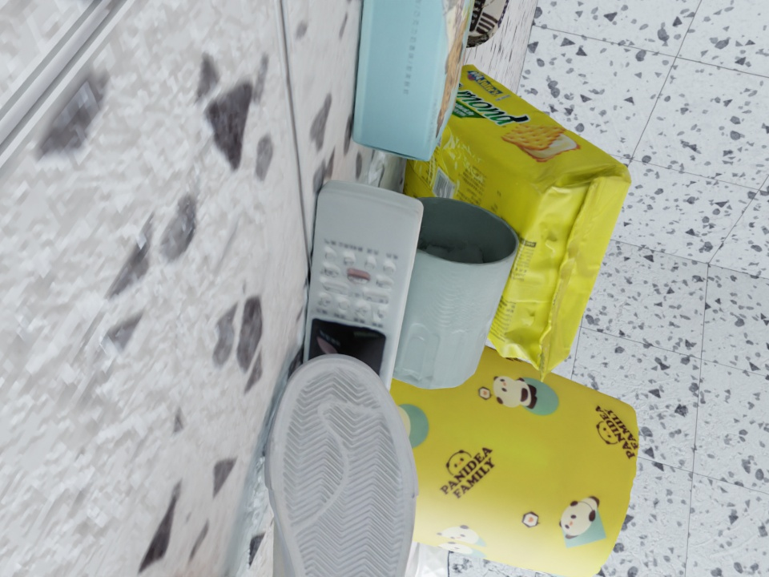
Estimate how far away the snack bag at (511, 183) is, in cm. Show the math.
Opposite edges: (607, 153), (493, 347)
True size ≈ 17.3 cm
Size in pixels = √((607 − 493)² + (347 − 153)²) = 225 px
Focal length ≈ 740 px
Depth = focal length × true size / size in pixels = 740 × 17.3 / 225 = 56.9 cm
